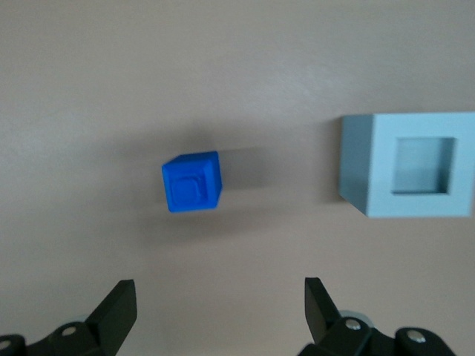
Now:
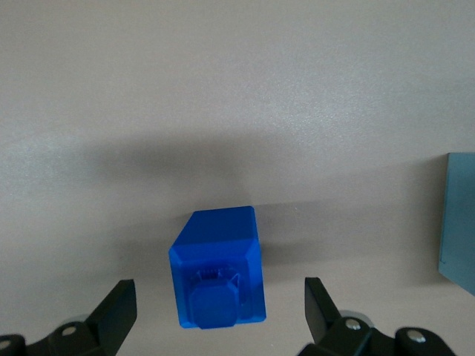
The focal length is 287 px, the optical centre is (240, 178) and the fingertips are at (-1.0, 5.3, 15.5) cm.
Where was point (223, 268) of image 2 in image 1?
[191, 174]
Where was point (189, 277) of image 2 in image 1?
[173, 180]
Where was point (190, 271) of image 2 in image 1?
[173, 177]
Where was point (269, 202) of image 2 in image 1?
[227, 148]
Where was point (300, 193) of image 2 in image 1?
[248, 143]
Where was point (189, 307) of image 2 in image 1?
[172, 195]
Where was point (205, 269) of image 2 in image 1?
[182, 175]
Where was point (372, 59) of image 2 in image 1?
[292, 54]
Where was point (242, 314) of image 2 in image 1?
[201, 201]
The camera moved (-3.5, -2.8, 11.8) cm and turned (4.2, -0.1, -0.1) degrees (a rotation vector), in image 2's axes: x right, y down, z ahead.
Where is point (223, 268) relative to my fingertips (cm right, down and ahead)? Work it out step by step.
In image 1: (191, 174)
Lens distortion: small
Corrected for the turn = (191, 174) rotated by (-4.2, 0.1, 0.1) degrees = (191, 195)
Parallax in y = 195 − 268 = -73 px
Pixels from centre = 195 − 178 = 17 px
Depth = (focal length × move down − pixels from centre × move ahead) / parallax = (287 × (-2.8) − 17 × 11.8) / (-73) = (-803.6 − 200.6) / (-73) = -1004.2 / (-73) = 13.8 cm
Right of the camera = (x − centre x) × depth / focal length = (223 − 240) × 13.8 / 287 = -0.8 cm
Down from the camera = (y − centre y) × depth / focal length = (268 − 178) × 13.8 / 287 = 4.3 cm
Offset = (right, down, depth) − fingertips = (-0.8, 4.3, 13.8) − (-1.0, 5.3, 15.5) = (0.2, -1.0, -1.7) cm
Between the fingers? maybe
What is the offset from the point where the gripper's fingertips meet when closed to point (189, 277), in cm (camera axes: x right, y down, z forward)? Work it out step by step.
In image 1: (173, 180)
Lens distortion: small
Corrected for the turn = (173, 180) rotated by (-4.2, 0.1, 0.1) degrees = (173, 201)
Parallax in y = 201 − 277 = -76 px
Pixels from centre = 201 − 178 = 23 px
Depth = (focal length × move down − pixels from centre × move ahead) / parallax = (287 × (-2.8) − 23 × 11.8) / (-76) = (-803.6 − 271.4) / (-76) = -1075 / (-76) = 14.1 cm
Right of the camera = (x − centre x) × depth / focal length = (189 − 240) × 14.1 / 287 = -2.5 cm
Down from the camera = (y − centre y) × depth / focal length = (277 − 178) × 14.1 / 287 = 4.9 cm
Offset = (right, down, depth) − fingertips = (-2.5, 4.9, 14.1) − (-1.0, 5.3, 15.5) = (-1.5, -0.4, -1.4) cm
Between the fingers? yes
